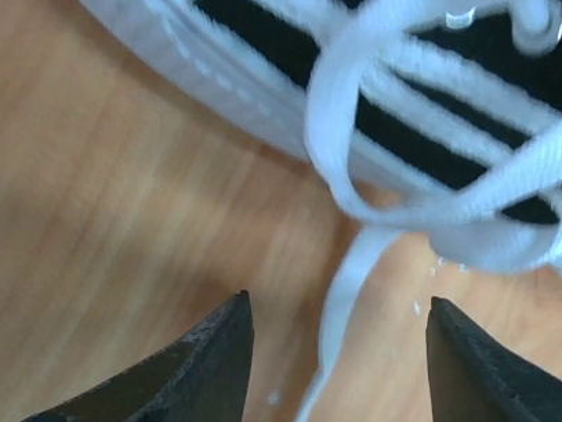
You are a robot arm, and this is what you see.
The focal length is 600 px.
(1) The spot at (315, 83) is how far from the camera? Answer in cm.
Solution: 9.9
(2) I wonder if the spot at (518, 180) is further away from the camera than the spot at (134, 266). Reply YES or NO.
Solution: NO
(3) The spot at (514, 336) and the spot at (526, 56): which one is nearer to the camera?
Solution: spot at (526, 56)
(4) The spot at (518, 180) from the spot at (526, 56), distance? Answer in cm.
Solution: 2.3
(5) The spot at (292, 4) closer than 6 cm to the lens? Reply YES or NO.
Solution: NO
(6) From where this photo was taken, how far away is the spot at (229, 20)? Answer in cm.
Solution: 10.1
